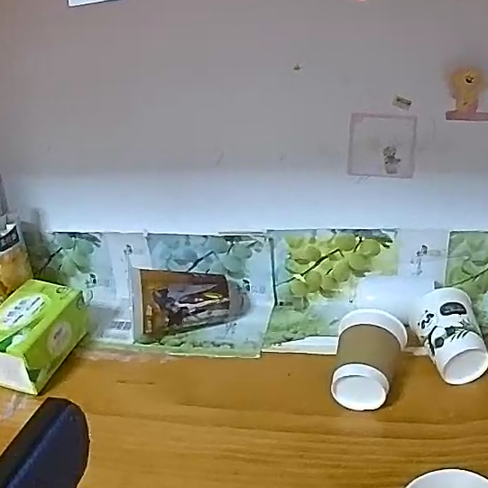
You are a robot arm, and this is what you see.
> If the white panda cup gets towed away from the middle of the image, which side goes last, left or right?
Left
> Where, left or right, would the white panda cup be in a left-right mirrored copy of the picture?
Left
